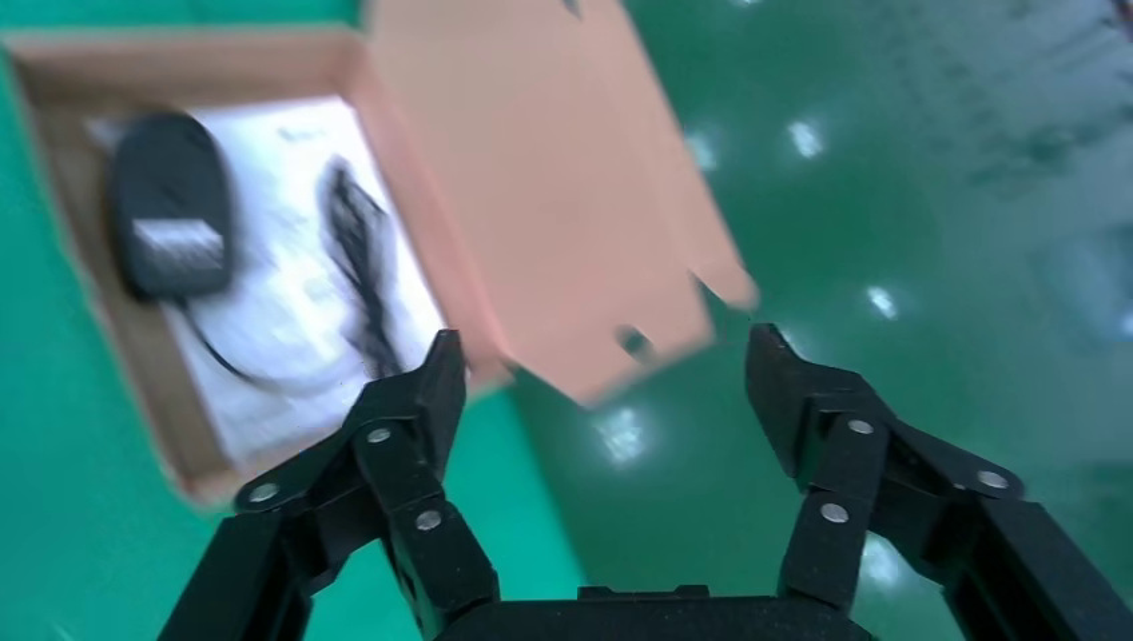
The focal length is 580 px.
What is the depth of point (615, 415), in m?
0.433
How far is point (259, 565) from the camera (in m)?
0.081
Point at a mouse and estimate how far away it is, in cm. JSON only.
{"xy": [171, 194], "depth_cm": 30.6}
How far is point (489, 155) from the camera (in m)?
0.386
